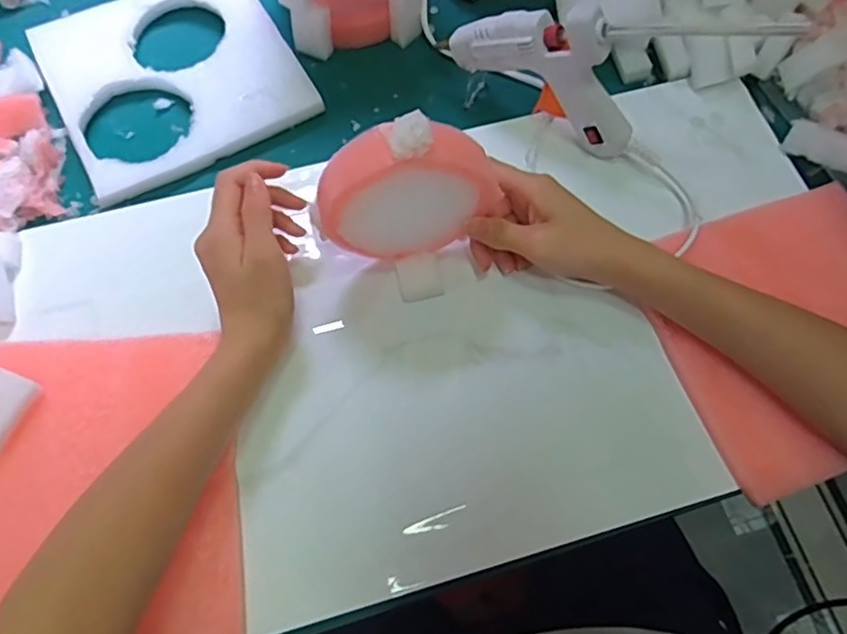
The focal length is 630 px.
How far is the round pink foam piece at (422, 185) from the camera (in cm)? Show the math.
Edges: (319, 230), (483, 148)
Physical size: about 10.6 cm
Apparent size = sqrt((483 - 319)^2 + (230 - 148)^2) = 183 px
Depth = focal length * physical size / apparent size = 630 * 10.6 / 183 = 36.5 cm
